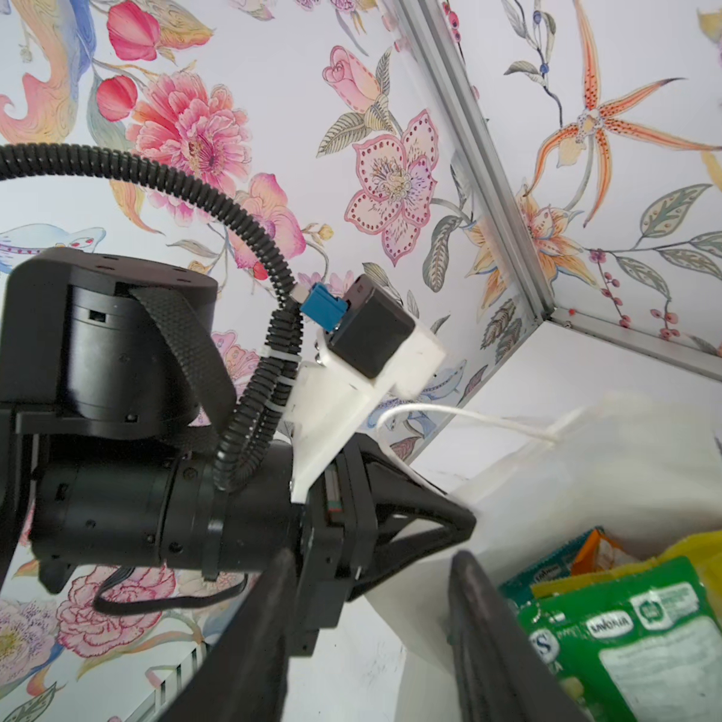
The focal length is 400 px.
hand-frame displacement to the green snack pouch at pixel (629, 640) - right: 5.6 inches / down: 5.7 inches / forward: 2.5 inches
